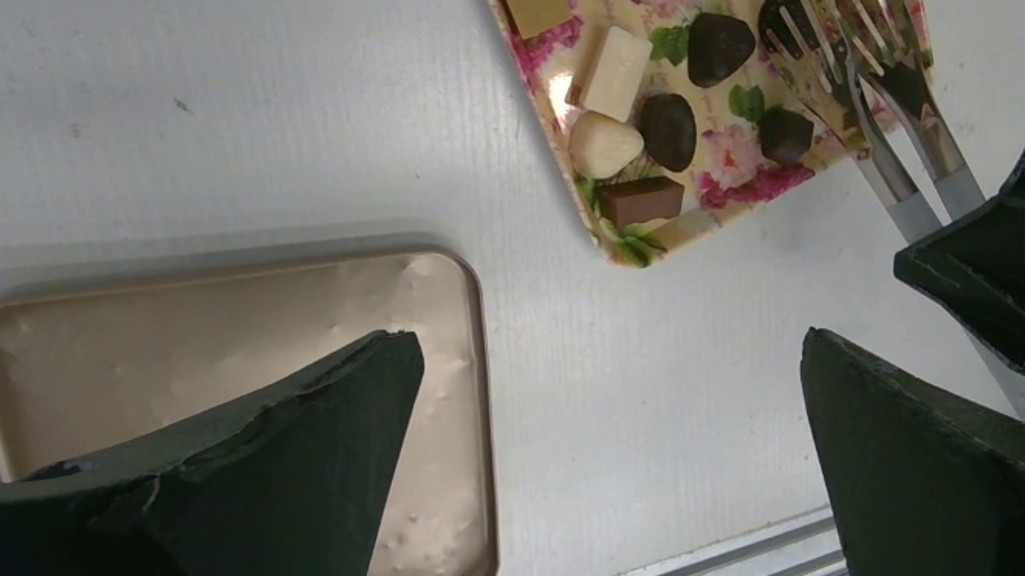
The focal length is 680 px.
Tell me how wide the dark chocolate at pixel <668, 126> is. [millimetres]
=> 25
